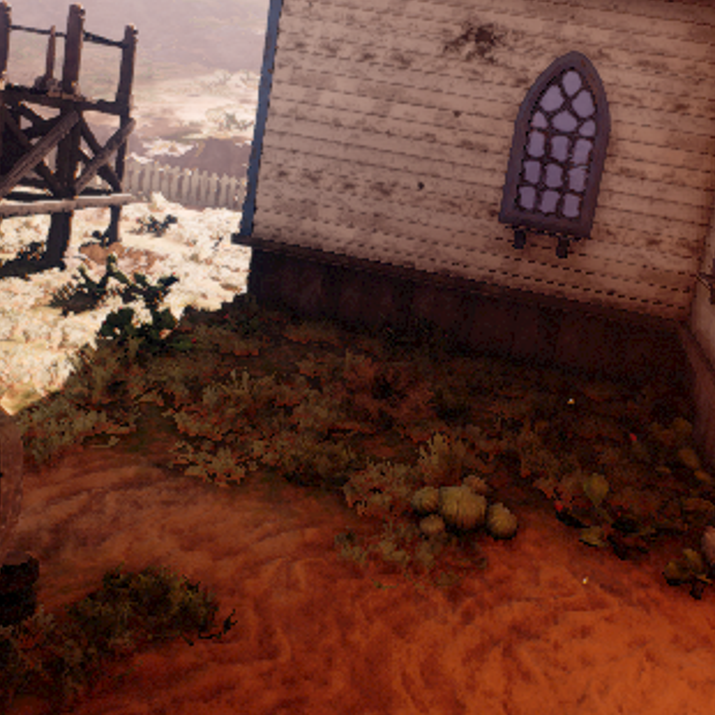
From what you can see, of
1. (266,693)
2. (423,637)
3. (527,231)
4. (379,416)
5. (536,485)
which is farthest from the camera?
(527,231)

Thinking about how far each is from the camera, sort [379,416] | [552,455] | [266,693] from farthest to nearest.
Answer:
[379,416] > [552,455] > [266,693]

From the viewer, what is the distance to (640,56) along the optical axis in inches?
321

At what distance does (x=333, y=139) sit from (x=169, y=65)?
3316cm

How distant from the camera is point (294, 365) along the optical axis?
8.36 metres

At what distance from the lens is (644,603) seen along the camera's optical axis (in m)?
4.57

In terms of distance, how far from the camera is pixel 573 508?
18.7 ft

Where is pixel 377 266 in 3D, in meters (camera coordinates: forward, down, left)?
(9.73, -1.23, -0.31)

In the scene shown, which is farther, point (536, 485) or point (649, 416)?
point (649, 416)

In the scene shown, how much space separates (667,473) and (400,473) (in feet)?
8.28

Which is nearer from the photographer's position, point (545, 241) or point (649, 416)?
point (649, 416)

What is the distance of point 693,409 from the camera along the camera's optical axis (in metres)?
7.77

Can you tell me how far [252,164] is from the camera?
10054 mm

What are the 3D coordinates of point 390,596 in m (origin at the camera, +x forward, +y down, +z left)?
(4.44, 1.33, -0.23)

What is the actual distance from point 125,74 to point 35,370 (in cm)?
640

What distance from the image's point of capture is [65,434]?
5.80m

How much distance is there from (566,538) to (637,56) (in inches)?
237

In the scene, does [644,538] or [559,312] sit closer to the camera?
[644,538]

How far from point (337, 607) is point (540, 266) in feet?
19.5

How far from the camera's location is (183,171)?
76.4 feet

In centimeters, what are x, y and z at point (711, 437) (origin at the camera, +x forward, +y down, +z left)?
(667, 76, -337)

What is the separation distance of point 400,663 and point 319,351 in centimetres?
538

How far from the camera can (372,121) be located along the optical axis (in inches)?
371
